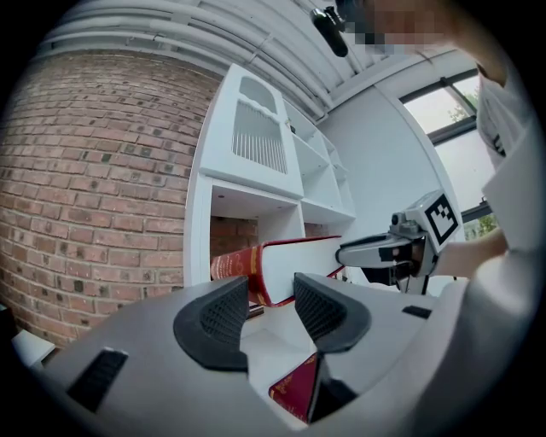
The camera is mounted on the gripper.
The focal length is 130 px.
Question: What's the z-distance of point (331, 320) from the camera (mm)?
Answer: 66 mm

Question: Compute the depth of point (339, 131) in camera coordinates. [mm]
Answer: 1161 mm

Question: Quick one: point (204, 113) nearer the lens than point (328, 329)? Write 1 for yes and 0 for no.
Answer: 0

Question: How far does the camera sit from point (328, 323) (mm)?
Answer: 69 mm

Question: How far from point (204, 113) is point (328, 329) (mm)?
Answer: 940 mm

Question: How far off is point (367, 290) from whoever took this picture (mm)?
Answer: 69 mm

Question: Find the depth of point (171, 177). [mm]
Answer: 424 mm

